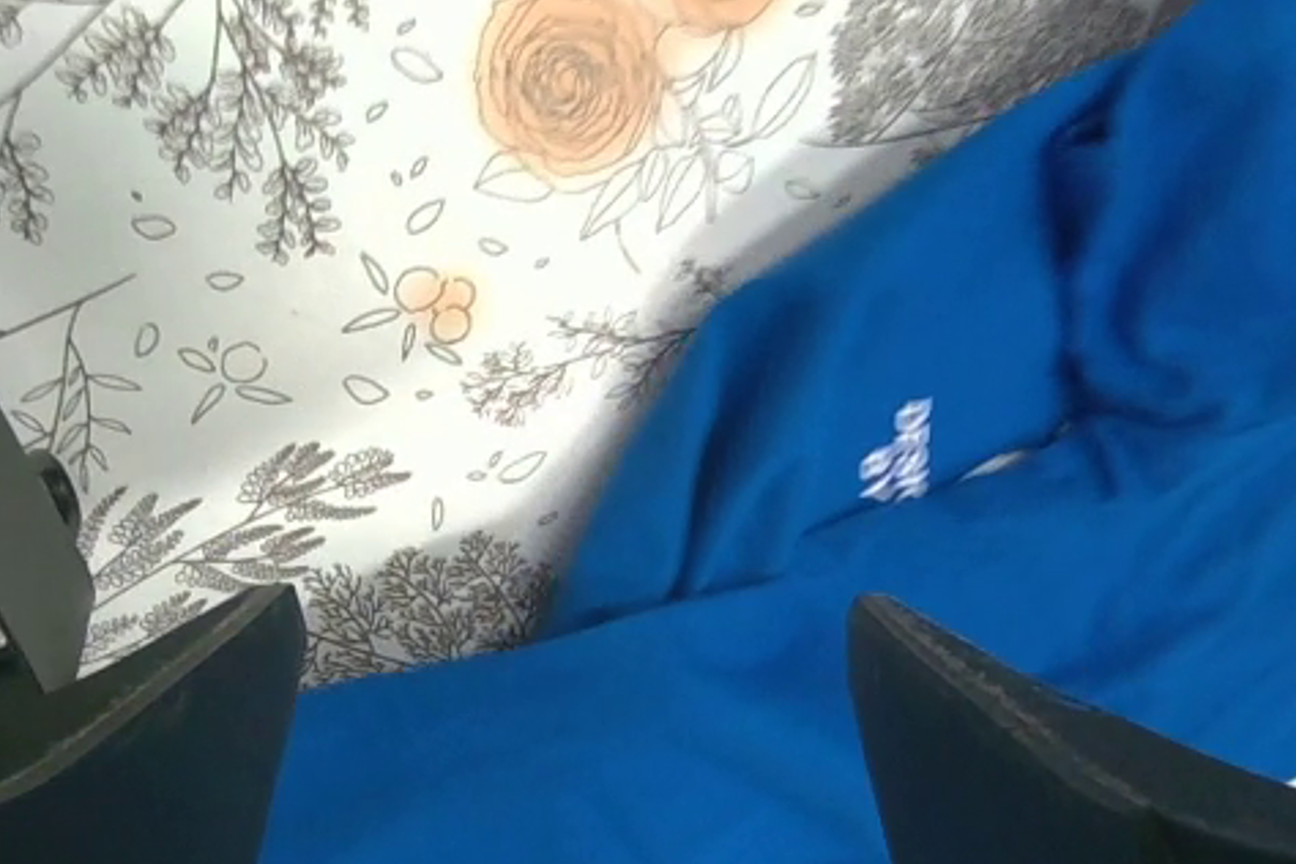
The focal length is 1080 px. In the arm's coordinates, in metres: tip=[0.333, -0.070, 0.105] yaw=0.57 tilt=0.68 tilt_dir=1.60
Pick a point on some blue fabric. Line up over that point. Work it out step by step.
Blue fabric: at (632, 859)
Where the gripper would land: (417, 457)
Gap right in the picture ≈ 0.048 m
Gap up in the picture ≈ -0.107 m
Picture right, in the arm's axes = (cos(yaw), sin(yaw)) = (cos(0.57), sin(0.57)) = (0.842, 0.540)
Picture up, in the arm's axes = (-sin(yaw), cos(yaw)) = (-0.540, 0.842)
Move = gap right × picture right + gap up × picture up = 0.048 × (0.842, 0.540) + (-0.107) × (-0.540, 0.842) = (0.098, -0.064) m
Goal = tip + move = (0.333, -0.070) + (0.098, -0.064) = (0.431, -0.134) m
Length of the move = √(0.098² + (-0.064)²) = 0.117 m
Lined up before moving (within 0.02 m)? 0.117 ≥ 0.02, so no
